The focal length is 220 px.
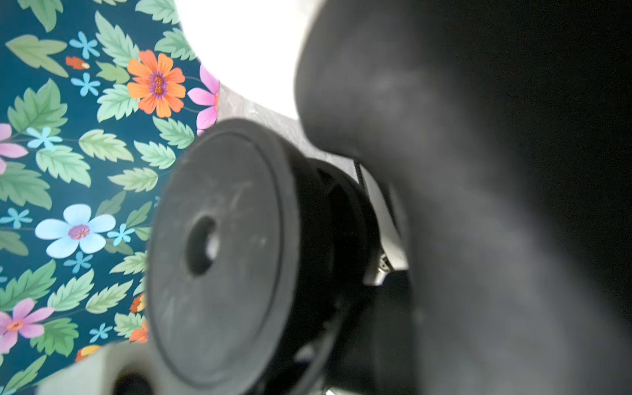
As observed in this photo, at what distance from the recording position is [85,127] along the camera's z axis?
1.174 ft

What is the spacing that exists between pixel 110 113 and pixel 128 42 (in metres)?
0.115

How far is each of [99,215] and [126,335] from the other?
0.262m

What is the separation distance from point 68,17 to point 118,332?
0.533 meters

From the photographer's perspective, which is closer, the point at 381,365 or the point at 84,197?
the point at 381,365

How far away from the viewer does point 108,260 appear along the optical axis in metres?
0.420

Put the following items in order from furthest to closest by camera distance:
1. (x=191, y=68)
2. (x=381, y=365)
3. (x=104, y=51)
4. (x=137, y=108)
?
(x=191, y=68) > (x=137, y=108) > (x=104, y=51) > (x=381, y=365)

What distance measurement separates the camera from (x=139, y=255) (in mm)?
458

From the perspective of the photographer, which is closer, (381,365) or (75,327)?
(381,365)

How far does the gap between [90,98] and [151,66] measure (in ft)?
0.344

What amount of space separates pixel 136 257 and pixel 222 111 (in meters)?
0.334

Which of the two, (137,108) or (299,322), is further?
(137,108)

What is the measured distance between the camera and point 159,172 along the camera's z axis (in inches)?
17.69

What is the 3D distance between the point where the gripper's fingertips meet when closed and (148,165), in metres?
0.500

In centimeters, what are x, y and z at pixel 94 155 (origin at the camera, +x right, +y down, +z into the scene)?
(-39.8, -5.7, 37.4)

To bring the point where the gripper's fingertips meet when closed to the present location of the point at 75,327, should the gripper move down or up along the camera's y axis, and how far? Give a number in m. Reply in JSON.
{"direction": "down", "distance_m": 0.182}

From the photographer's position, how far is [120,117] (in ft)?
1.266

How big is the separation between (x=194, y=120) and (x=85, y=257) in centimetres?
30.4

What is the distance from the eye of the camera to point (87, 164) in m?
0.369

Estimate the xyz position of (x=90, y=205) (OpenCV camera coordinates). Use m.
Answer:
(-0.417, 0.022, 0.384)

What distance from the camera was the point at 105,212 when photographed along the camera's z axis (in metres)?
0.400

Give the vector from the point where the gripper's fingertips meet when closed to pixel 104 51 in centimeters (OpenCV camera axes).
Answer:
(-36.0, -26.0, 26.0)

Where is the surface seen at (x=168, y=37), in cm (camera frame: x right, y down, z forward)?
(-29.7, -26.5, 40.4)

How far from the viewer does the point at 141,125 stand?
40.9cm

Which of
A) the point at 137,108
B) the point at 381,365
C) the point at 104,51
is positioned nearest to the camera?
the point at 381,365

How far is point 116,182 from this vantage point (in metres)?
0.402

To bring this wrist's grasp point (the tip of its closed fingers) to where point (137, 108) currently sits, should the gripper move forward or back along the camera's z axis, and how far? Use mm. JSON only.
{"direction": "forward", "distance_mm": 305}
